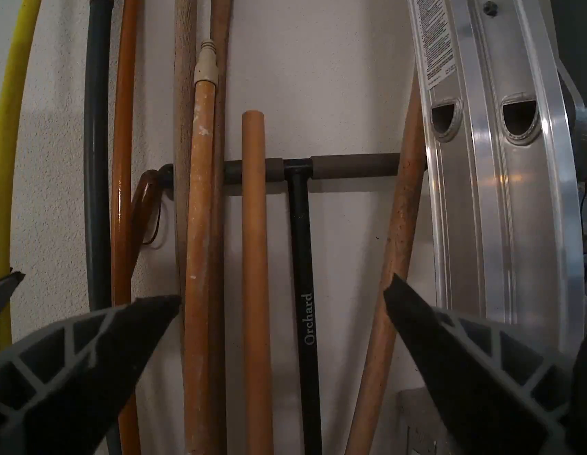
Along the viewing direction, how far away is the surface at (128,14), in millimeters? 404 mm
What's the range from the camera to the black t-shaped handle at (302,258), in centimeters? 51.2 cm
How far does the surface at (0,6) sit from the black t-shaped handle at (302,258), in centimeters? 62.5 cm
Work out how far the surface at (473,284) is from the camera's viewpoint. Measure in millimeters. 277 mm
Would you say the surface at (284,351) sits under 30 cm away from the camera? no
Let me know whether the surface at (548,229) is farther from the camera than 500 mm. no
